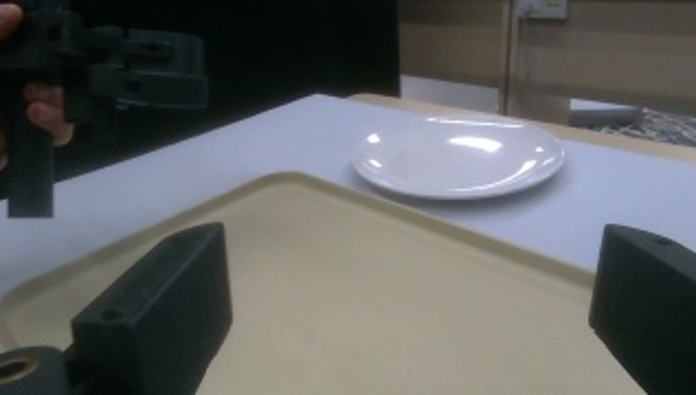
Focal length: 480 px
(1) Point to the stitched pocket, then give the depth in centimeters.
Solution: not in frame
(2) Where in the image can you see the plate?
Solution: (462, 154)
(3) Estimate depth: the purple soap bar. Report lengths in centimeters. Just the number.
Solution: not visible
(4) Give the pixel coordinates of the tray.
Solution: (385, 325)
